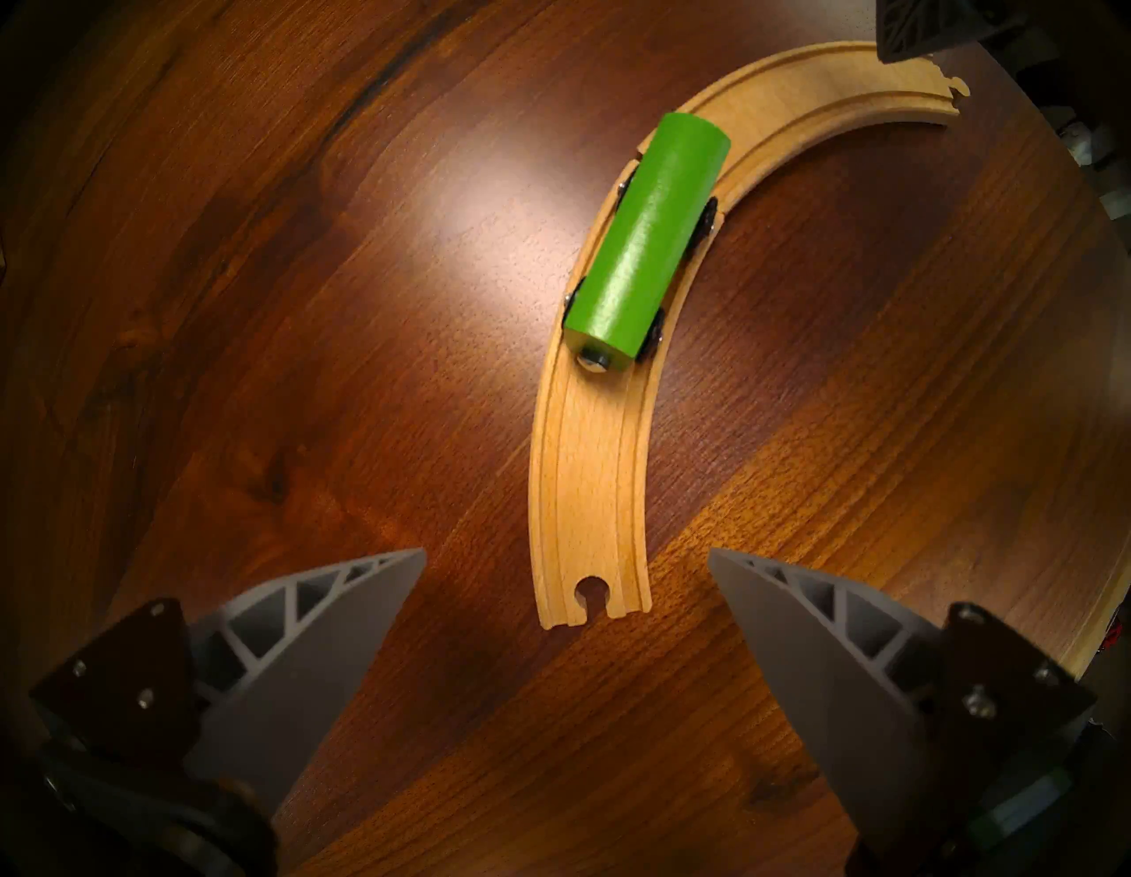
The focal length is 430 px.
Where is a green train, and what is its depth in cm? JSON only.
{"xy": [665, 208], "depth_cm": 11.9}
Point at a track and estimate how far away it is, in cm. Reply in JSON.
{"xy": [787, 101], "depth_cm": 14.1}
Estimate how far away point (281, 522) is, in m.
0.164
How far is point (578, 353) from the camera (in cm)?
13.5
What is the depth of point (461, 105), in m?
0.157
